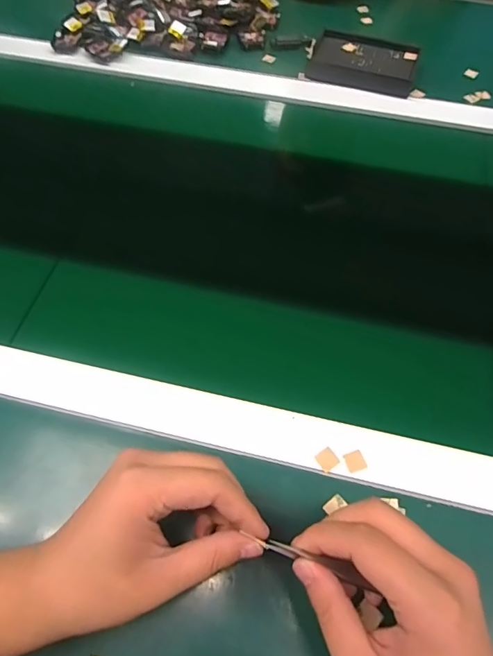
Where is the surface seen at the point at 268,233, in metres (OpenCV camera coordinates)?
(0.054, -0.236, 1.081)

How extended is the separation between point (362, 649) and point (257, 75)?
61.2 cm

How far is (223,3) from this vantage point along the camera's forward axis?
61.6 centimetres

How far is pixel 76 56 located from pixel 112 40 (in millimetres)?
54

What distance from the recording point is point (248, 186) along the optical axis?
1.052 m

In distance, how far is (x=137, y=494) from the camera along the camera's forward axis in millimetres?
217

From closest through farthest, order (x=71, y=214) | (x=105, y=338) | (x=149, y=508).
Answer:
(x=149, y=508)
(x=105, y=338)
(x=71, y=214)

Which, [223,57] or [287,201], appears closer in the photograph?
[223,57]

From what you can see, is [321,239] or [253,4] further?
[321,239]

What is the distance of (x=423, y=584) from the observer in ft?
0.640

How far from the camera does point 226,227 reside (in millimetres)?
1105

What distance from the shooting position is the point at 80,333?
422 mm

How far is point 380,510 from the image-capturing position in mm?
230

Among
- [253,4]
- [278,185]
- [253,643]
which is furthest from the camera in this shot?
[278,185]

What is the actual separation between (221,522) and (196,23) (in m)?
0.650

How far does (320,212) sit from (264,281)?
0.219 metres

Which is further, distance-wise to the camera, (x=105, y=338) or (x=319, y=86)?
(x=319, y=86)

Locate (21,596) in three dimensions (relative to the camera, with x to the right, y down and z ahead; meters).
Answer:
(-0.115, 0.138, 0.223)

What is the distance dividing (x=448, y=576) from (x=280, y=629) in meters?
0.126

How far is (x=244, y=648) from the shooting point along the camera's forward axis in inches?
10.62

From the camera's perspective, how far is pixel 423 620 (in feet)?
0.626

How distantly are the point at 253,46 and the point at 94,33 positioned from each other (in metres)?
0.216

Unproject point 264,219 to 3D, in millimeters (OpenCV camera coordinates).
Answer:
(45, -268, 1073)
